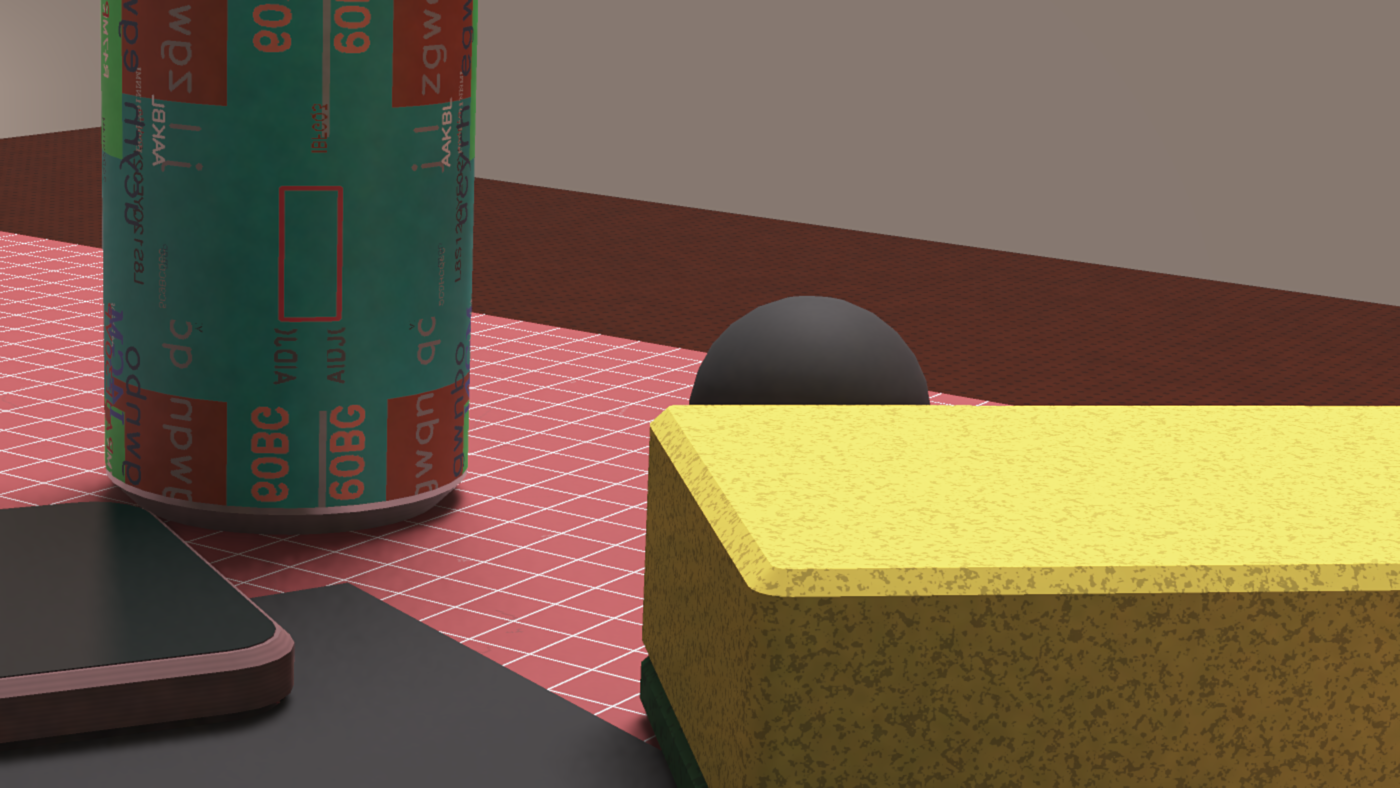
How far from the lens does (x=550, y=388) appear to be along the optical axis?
47.1 cm

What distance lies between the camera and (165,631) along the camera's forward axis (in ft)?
0.989

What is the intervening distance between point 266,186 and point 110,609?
0.075 m

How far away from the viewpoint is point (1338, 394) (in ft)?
12.973

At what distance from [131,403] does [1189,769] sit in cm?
18.1

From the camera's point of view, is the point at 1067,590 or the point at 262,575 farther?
the point at 262,575

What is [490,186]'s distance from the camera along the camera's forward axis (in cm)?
558.6

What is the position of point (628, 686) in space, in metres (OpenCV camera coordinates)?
(-0.009, 0.035, 0.319)

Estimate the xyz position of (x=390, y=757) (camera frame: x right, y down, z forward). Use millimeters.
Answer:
(-33, 39, 289)

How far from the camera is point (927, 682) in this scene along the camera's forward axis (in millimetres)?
244

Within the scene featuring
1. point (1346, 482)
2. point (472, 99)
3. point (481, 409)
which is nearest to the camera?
point (1346, 482)

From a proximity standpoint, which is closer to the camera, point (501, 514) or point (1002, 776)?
point (1002, 776)

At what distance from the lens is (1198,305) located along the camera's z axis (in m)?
4.602

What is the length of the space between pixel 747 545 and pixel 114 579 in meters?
0.102

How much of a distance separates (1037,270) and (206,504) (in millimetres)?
4561

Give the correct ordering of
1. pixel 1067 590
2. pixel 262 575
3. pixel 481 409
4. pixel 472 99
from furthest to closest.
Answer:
1. pixel 481 409
2. pixel 472 99
3. pixel 262 575
4. pixel 1067 590

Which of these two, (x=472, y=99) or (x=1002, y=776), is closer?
(x=1002, y=776)

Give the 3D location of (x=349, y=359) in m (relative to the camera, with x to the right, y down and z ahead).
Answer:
(-0.048, -0.005, 0.368)

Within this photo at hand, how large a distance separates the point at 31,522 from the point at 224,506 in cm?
3.5

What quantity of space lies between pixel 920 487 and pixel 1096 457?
25 millimetres

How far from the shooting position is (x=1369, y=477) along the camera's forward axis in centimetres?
28.2

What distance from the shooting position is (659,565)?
293 mm

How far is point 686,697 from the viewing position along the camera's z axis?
0.275 meters
